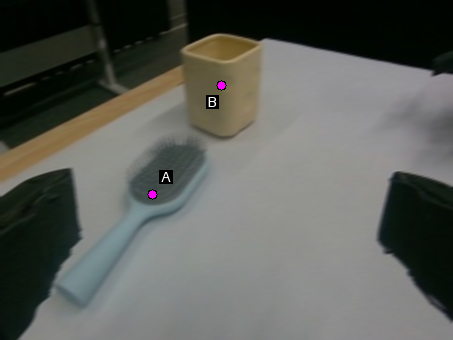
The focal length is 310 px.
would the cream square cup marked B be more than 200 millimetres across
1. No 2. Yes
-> 1.
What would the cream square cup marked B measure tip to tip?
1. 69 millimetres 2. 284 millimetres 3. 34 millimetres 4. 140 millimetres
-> 4.
